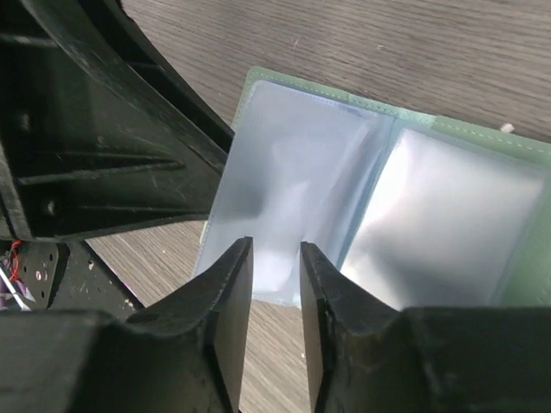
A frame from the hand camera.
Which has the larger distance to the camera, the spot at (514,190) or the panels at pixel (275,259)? Looks like the panels at pixel (275,259).
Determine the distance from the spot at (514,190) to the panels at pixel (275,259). They're about 9.3 cm apart.
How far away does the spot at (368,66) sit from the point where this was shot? The camera is 16.1 cm from the spot at (368,66).
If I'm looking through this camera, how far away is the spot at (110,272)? I'd say 29.2 cm.
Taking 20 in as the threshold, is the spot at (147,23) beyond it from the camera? No.
